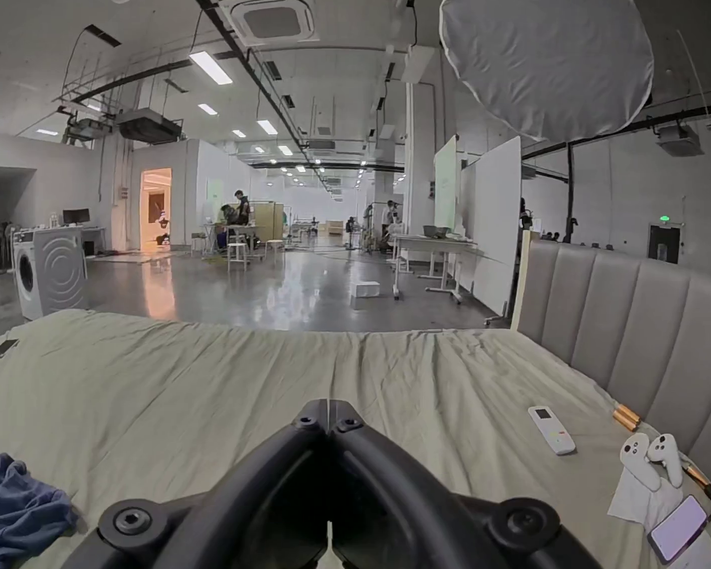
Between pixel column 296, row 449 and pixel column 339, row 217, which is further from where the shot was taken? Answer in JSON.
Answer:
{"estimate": "pixel column 339, row 217"}
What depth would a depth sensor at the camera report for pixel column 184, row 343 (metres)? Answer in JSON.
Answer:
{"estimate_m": 0.743}
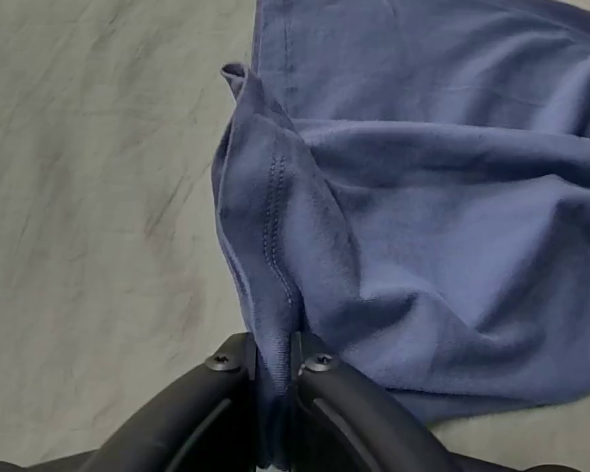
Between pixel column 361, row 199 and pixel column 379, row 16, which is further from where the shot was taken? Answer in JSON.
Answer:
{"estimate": "pixel column 379, row 16"}
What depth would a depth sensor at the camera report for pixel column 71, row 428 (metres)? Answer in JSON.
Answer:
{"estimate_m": 0.125}
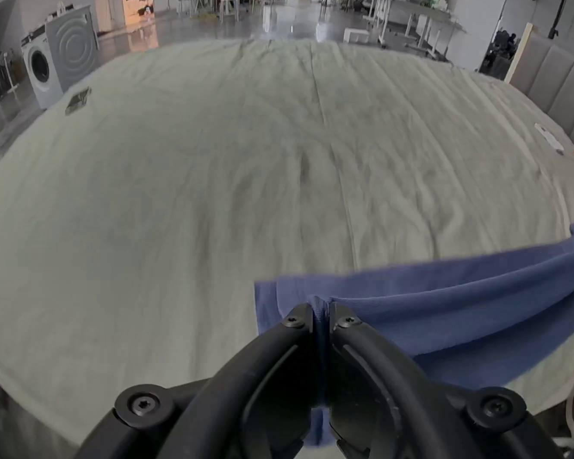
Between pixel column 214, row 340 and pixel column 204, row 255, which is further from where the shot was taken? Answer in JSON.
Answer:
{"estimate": "pixel column 204, row 255"}
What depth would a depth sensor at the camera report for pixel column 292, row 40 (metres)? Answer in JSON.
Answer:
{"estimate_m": 0.741}
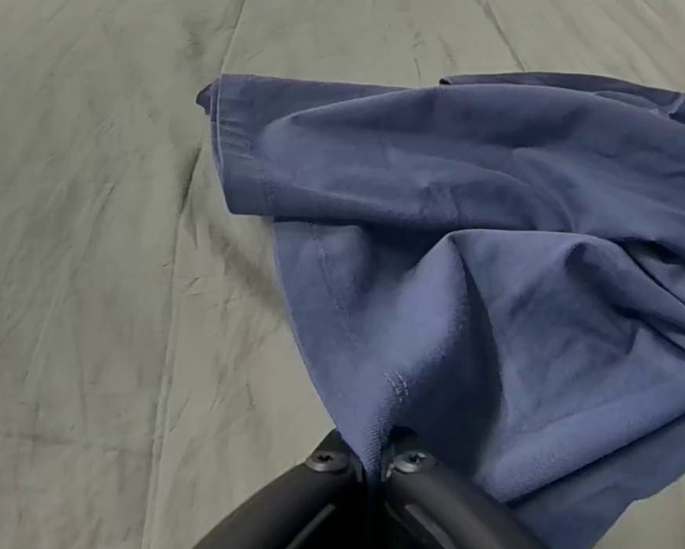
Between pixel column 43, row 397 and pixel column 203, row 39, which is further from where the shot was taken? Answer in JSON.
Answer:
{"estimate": "pixel column 203, row 39"}
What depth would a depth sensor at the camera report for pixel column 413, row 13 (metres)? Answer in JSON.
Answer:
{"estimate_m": 0.334}
